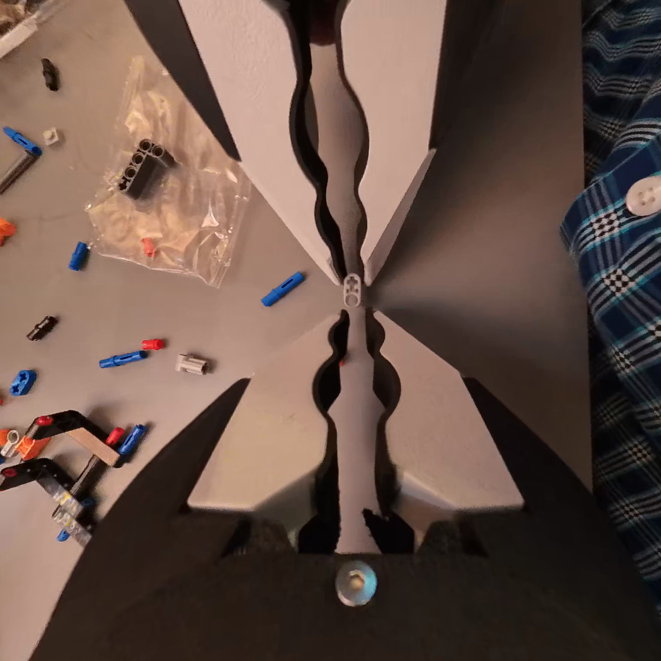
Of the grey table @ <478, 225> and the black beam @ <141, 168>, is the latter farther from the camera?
yes
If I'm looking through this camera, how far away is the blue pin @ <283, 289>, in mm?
Somewhere near 168 millimetres.
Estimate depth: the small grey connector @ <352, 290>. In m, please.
About 0.158 metres from the camera.
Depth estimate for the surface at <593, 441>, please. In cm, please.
It's 15.5 centimetres away.
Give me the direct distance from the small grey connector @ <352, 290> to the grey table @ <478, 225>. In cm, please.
I get 6.7 centimetres.
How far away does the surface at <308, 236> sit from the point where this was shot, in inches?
Estimated at 5.1 inches.
